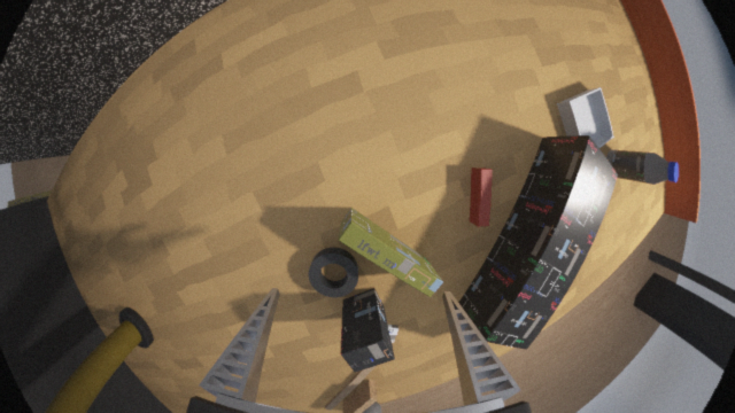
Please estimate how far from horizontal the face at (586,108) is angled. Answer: 0 degrees
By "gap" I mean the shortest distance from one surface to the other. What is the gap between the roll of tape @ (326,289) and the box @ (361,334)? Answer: 0.015m
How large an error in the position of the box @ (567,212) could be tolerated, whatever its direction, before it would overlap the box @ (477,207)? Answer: 0.039m
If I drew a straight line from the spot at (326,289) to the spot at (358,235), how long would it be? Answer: 0.098m
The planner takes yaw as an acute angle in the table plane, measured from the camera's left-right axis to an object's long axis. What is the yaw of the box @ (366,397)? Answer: 58 degrees
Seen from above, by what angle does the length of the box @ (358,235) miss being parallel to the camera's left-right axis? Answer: 36 degrees
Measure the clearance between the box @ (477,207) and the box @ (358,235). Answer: 0.069m
